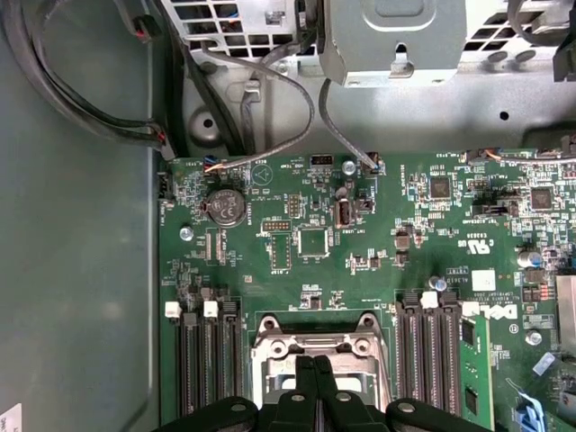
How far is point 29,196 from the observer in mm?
109

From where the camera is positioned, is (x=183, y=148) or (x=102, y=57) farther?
(x=183, y=148)

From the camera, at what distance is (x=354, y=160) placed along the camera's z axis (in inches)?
8.13

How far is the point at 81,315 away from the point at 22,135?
0.068 m

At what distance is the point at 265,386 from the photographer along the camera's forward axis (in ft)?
0.647

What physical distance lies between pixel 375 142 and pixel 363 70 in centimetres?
10.0

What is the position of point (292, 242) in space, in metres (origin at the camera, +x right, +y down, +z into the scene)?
(0.002, 0.013, 0.204)

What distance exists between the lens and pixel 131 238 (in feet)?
0.585

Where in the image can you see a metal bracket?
(391, 37)

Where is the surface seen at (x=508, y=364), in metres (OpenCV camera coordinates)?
(0.124, 0.081, 0.198)

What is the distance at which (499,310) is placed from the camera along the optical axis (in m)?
0.200

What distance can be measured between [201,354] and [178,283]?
42 millimetres

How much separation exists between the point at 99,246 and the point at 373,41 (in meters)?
0.135

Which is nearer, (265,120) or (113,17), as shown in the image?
(113,17)

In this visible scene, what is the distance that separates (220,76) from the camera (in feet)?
0.754

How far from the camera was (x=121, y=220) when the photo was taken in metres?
0.168

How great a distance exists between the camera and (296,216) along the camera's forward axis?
0.673 ft

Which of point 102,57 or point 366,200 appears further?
point 366,200
